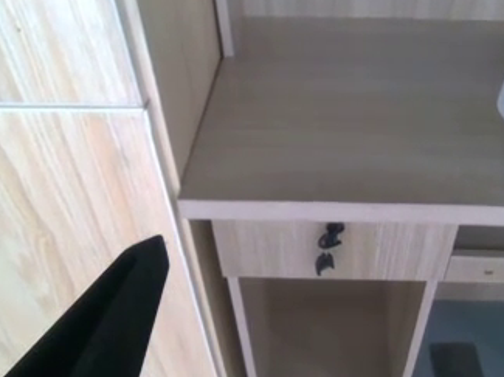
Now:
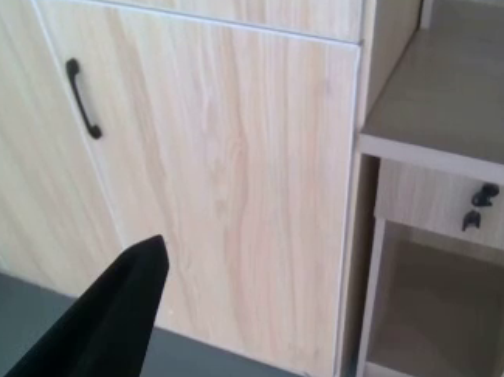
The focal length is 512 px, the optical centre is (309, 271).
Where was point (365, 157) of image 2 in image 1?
[193, 222]
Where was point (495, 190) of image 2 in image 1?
[340, 227]
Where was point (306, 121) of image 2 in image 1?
[111, 198]
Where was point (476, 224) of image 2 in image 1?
[330, 264]
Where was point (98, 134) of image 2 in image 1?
out of view
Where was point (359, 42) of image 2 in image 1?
[143, 104]
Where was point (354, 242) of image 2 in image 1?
[210, 305]
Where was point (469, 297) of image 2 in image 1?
[351, 308]
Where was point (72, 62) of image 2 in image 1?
out of view
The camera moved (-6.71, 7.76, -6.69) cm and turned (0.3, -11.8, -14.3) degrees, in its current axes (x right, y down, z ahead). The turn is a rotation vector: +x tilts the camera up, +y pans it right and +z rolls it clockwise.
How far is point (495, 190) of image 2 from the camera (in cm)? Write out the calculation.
In image 1: (340, 227)
Lens distortion: small
With the camera's turn undone = (340, 227) rotated by (-0.3, 11.8, 14.3) degrees = (458, 251)
Parallax in y = 251 - 190 = 61 px
Pixels from centre = 251 - 271 = -20 px
Depth = (focal length * move down - pixels from centre * move ahead) / parallax = (512 * 7.76 - (-20) * (-6.69)) / 61 = (3973.12 - 133.8) / 61 = 3839.32 / 61 = 62.9 cm
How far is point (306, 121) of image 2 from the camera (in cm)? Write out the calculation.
In image 1: (111, 198)
Lens distortion: small
With the camera's turn undone = (111, 198) rotated by (-0.3, 11.8, 14.3) degrees = (246, 173)
Parallax in x = 246 - 306 = -60 px
Pixels from centre = 246 - 309 = -63 px
Depth = (focal length * move right - pixels from centre * move ahead) / parallax = (512 * (-6.71) - (-63) * (-6.69)) / (-60) = (-3435.52 - 421.47) / (-60) = -3856.99 / (-60) = 64.3 cm
